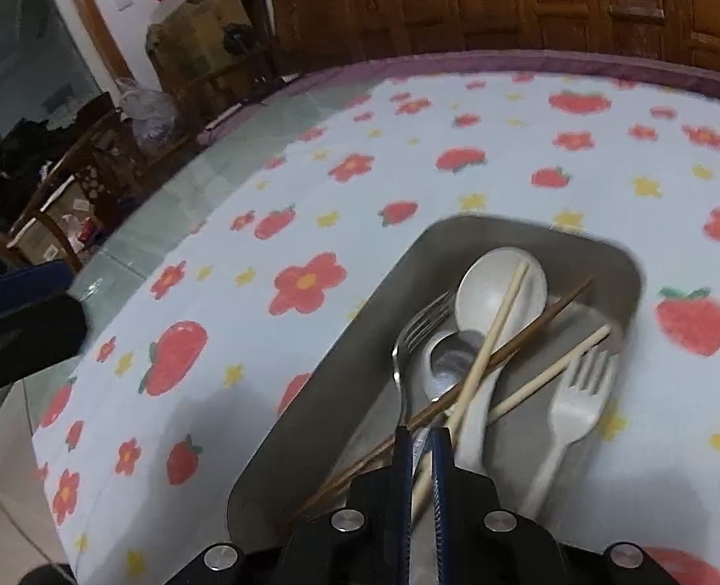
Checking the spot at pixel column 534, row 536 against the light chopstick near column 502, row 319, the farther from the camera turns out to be the light chopstick near column 502, row 319.
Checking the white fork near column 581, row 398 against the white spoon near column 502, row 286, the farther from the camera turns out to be the white spoon.
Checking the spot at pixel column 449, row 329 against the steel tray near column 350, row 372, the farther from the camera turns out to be the spot at pixel column 449, row 329.
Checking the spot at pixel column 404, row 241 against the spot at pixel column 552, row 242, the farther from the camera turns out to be the spot at pixel column 404, row 241.
